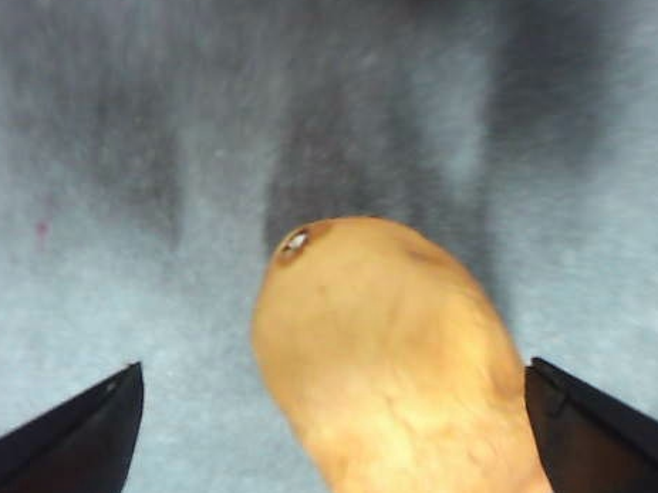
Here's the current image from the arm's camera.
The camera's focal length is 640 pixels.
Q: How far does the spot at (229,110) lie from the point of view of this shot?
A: 16.6 cm
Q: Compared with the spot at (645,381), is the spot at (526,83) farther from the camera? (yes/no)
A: no
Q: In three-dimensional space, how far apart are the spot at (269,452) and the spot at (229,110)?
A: 9.8 cm
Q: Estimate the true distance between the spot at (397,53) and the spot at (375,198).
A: 3.9 cm
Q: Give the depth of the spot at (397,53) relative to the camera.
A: 17.3 cm
